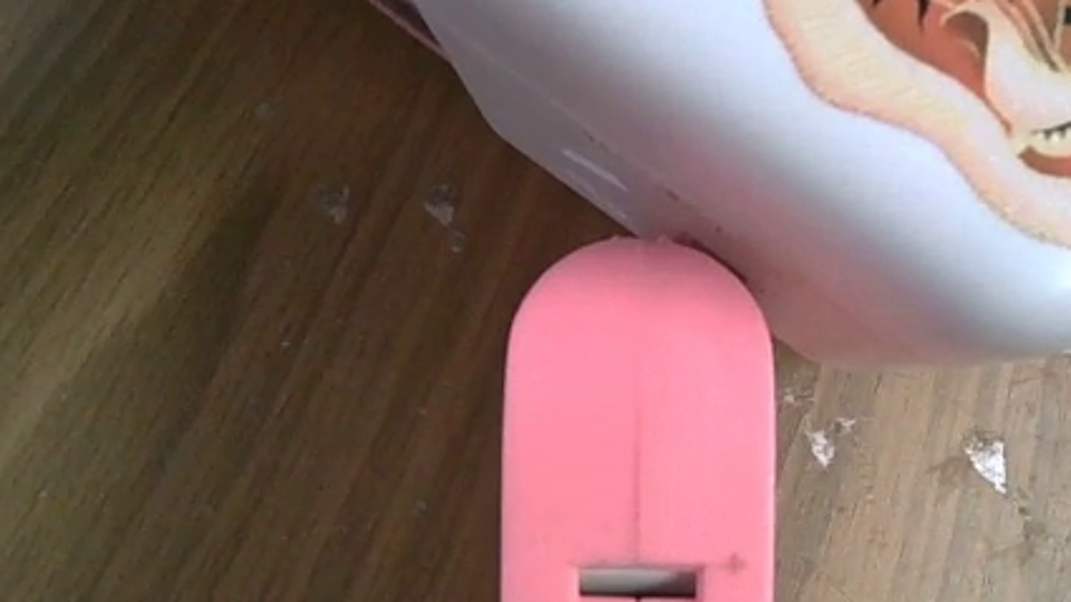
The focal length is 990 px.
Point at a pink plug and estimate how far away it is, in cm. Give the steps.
Location: (638, 552)
Endpoints: (498, 581), (771, 583)
Apparent size = √((771 − 498)² + (583 − 581)²) = 273 px
True size ≈ 1.6 cm
Distance from the camera = focal length × true size ÷ apparent size = 990 × 1.6 ÷ 273 = 5.8 cm
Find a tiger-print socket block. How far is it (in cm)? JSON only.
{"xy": [837, 18], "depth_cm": 5.4}
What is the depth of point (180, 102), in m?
0.140
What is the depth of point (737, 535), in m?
0.058
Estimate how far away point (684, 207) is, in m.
0.069
